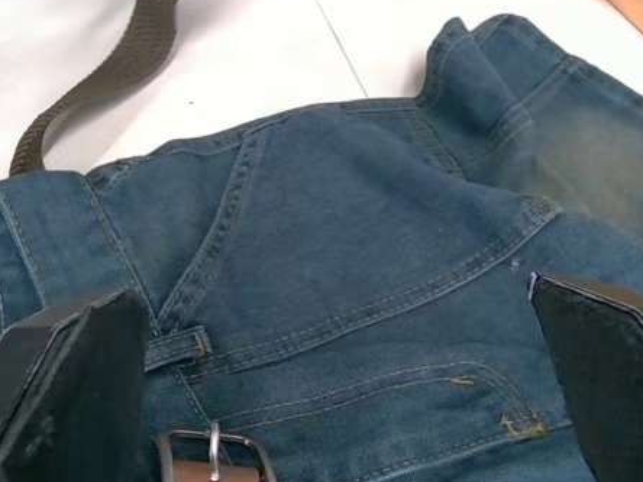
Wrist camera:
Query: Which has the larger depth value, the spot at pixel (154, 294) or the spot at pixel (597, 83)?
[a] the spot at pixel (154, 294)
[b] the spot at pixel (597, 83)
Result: [b]
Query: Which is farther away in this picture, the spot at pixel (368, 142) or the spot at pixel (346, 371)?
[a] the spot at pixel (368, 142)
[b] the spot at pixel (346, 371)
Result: [a]
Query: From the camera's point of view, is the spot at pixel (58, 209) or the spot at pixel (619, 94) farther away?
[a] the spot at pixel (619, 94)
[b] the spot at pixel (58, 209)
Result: [a]
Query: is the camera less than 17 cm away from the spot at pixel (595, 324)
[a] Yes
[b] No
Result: [a]
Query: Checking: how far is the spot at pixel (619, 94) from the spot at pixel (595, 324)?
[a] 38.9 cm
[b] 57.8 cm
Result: [a]
